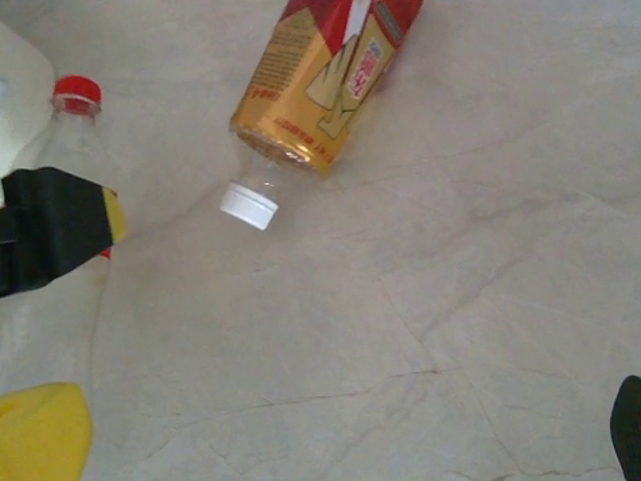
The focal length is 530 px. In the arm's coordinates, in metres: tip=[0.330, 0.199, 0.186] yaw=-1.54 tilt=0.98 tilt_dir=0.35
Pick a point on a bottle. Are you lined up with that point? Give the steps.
Bottle: at (353, 7)
Where the gripper would land, going straight down: (515, 438)
Error right in the image ≈ -0.045 m
Error up in the image ≈ 0.218 m
Image right, in the arm's axes = (cos(yaw), sin(yaw)) = (cos(-1.54), sin(-1.54)) = (0.031, -1.000)
Image up, in the arm's axes = (-sin(yaw), cos(yaw)) = (1.000, 0.031)
Move = error right × image right + error up × image up = -0.045 × (0.031, -1.000) + 0.218 × (1.000, 0.031) = (0.217, 0.052) m
New position = tip + move = (0.330, 0.199) + (0.217, 0.052) = (0.547, 0.251) m
Length of the move = √(0.217² + 0.052²) = 0.223 m
Lined up (within 0.02 m)? 0.223 ≥ 0.02, so no
